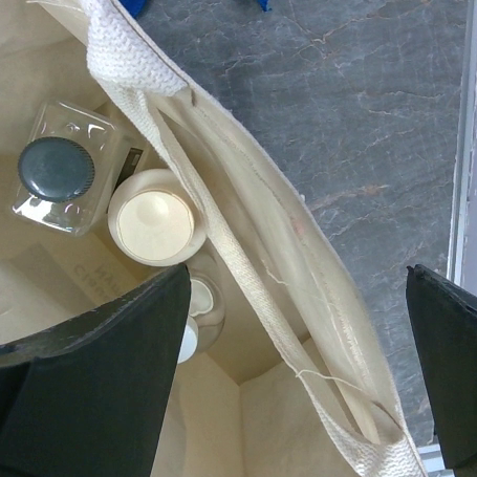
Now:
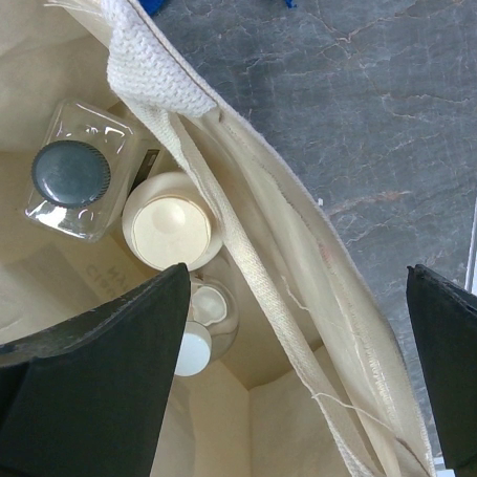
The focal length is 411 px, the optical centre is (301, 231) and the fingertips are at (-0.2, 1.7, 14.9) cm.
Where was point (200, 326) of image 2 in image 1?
[190, 318]
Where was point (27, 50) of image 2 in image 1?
[11, 52]
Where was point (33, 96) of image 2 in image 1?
[17, 99]
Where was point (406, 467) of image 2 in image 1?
[381, 426]
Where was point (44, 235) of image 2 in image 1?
[31, 234]
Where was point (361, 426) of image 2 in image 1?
[340, 394]
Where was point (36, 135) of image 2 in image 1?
[20, 138]
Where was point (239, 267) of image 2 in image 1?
[223, 259]
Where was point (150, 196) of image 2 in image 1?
[134, 191]
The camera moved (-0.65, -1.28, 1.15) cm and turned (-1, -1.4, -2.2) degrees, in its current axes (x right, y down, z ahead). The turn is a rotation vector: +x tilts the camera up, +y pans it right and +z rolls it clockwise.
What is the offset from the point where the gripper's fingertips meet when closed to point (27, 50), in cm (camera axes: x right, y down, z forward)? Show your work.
Same point in image 1: (11, 52)
Lens distortion: too large to triangulate
Depth by eye ~ 21.1 cm
Right of the camera ~ -14.3 cm
Down from the camera ~ -9.4 cm
Offset = (right, down, depth) - fingertips = (-14.3, -9.4, 21.1) - (-0.2, 1.7, 14.9) = (-14.1, -11.1, 6.2) cm
Would closing now pinch that exact spot? no
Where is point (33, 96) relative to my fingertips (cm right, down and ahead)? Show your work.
Same point in image 1: (17, 99)
Lens distortion: too large to triangulate
Depth by eye ~ 24.7 cm
Right of the camera ~ -16.4 cm
Down from the camera ~ -8.2 cm
Offset = (right, down, depth) - fingertips = (-16.4, -8.2, 24.7) - (-0.2, 1.7, 14.9) = (-16.2, -9.9, 9.8) cm
Would closing now pinch that exact spot? no
